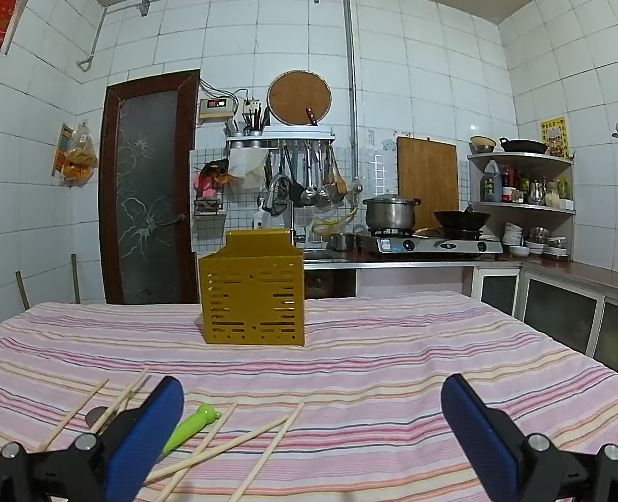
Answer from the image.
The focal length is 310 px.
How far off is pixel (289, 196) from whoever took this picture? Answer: 1.62 m
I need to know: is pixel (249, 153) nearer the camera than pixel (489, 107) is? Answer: Yes
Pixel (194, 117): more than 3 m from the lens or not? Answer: No
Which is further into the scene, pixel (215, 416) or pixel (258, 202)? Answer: Pixel (258, 202)
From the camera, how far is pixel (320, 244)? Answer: 1.74 m
